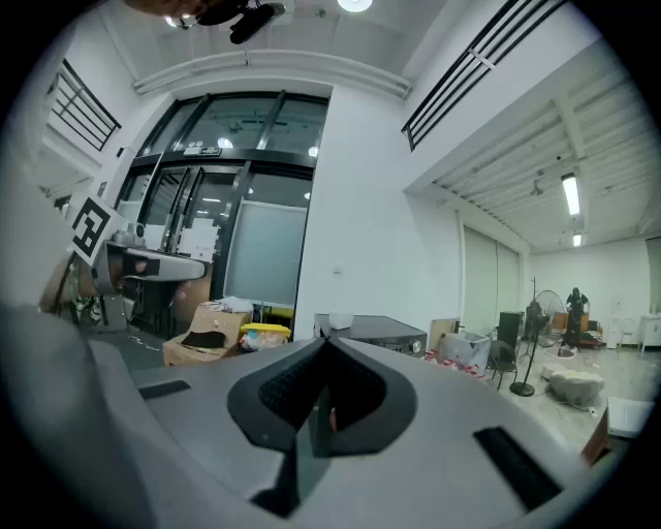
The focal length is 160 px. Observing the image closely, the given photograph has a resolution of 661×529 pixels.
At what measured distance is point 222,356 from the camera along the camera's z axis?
856 mm

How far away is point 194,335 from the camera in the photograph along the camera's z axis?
99.4 cm

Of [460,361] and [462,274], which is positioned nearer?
[460,361]

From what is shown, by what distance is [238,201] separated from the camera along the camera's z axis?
68.11 inches

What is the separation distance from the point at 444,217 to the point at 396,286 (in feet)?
4.674

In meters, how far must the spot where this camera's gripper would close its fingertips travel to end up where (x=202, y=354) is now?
1.266

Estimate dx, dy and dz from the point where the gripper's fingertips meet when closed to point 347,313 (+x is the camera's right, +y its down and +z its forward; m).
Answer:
(0.091, 0.229, 0.717)

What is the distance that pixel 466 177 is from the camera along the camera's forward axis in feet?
5.258

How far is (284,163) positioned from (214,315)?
200.5 cm

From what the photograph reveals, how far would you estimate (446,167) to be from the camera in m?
1.334

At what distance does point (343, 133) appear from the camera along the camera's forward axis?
6.015 ft

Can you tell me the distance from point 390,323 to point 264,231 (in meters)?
1.730

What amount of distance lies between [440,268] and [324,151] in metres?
2.213

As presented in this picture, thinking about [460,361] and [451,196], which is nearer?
[460,361]

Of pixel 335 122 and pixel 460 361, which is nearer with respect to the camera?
pixel 460 361

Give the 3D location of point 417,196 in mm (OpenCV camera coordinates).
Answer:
(1222, -932, 1967)

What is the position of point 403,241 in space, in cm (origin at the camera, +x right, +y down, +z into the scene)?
(88.4, -25.9, 182.8)

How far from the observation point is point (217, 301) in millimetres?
1350

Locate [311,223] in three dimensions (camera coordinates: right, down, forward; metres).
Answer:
(-0.220, -0.404, 1.603)

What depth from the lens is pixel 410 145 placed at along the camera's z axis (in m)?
1.961

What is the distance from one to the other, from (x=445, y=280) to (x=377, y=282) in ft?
3.733

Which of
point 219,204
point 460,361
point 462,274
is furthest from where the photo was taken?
point 462,274

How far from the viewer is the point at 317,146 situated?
212.8 centimetres

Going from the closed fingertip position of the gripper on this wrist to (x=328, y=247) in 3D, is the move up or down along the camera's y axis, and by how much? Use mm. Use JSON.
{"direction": "up", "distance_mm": 207}

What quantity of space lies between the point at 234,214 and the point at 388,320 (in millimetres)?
2029

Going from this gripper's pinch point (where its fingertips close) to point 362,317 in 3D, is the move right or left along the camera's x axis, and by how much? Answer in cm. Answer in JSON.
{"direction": "right", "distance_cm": 23.6}

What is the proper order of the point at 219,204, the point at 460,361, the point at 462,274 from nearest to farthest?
the point at 460,361 → the point at 219,204 → the point at 462,274
